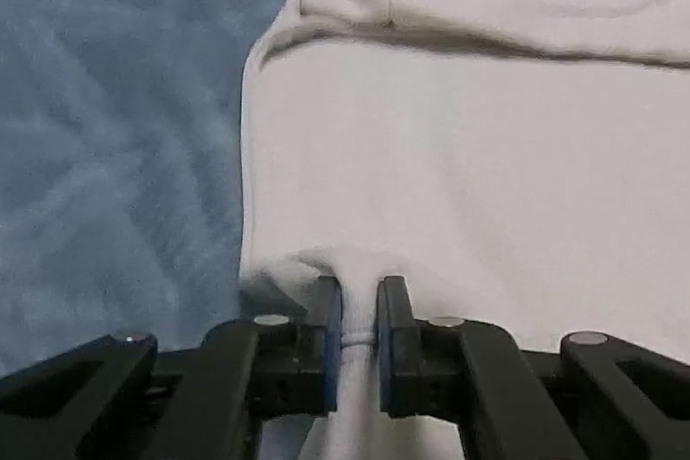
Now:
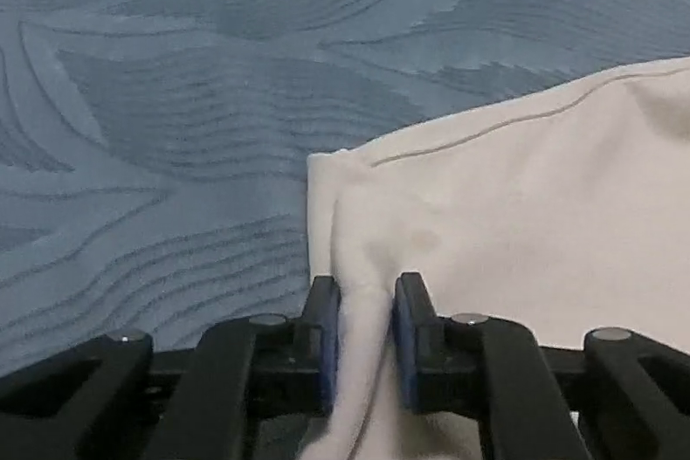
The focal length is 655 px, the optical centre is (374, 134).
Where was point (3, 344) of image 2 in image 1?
out of view
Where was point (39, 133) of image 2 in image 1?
out of view
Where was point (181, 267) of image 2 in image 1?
out of view
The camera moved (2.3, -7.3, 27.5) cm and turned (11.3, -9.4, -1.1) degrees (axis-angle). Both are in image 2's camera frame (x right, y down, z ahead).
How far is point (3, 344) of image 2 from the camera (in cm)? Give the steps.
Same point in image 1: out of view, so can't triangulate
Depth by eye ≈ 15.3 cm
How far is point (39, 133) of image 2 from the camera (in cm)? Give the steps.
Same point in image 1: out of view, so can't triangulate
Depth by eye ≈ 23.3 cm
